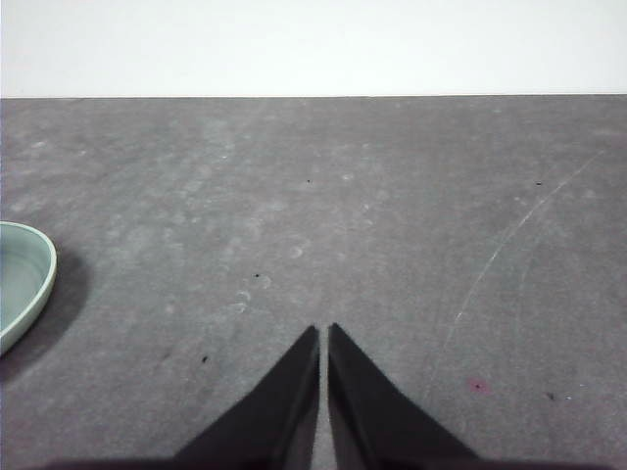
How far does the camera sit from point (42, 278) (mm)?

~319mm.

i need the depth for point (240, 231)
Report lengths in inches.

~15.1in.

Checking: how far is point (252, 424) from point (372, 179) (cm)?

~39.8cm.

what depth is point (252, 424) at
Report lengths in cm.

~7.5cm.

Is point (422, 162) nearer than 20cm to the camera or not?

No.

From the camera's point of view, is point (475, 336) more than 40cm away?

No.

